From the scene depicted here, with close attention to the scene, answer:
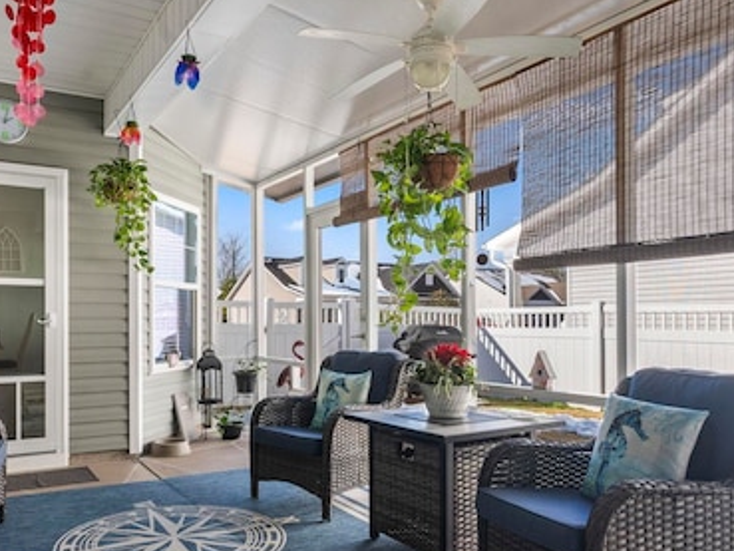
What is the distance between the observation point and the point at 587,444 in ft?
8.64

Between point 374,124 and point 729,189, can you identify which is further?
point 374,124

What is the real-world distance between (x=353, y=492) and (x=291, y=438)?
0.79m

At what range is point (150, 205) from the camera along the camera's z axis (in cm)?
515

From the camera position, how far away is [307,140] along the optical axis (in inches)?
209

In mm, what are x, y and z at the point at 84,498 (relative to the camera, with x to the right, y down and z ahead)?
(-1765, 1390, 3916)

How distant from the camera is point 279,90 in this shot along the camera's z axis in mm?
4434

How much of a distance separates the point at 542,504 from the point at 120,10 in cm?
350

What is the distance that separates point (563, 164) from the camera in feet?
10.8

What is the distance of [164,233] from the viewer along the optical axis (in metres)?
5.88

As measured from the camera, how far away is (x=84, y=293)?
17.0ft

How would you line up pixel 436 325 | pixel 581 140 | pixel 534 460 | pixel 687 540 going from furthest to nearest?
pixel 436 325
pixel 581 140
pixel 534 460
pixel 687 540

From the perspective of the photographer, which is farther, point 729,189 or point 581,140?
point 581,140

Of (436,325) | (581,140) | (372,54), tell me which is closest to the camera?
(581,140)

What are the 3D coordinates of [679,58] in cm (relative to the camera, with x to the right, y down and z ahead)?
(126, -87, 287)

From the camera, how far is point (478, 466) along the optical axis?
2.97 metres

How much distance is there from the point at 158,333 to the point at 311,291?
55.2 inches

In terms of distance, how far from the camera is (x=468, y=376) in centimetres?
315

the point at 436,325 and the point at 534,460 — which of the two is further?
the point at 436,325

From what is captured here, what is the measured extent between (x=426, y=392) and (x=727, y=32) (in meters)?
1.89

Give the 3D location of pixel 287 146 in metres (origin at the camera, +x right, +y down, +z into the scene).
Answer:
(-0.66, -1.04, 5.49)

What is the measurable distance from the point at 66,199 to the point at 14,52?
1.09m

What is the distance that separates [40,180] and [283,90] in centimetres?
212
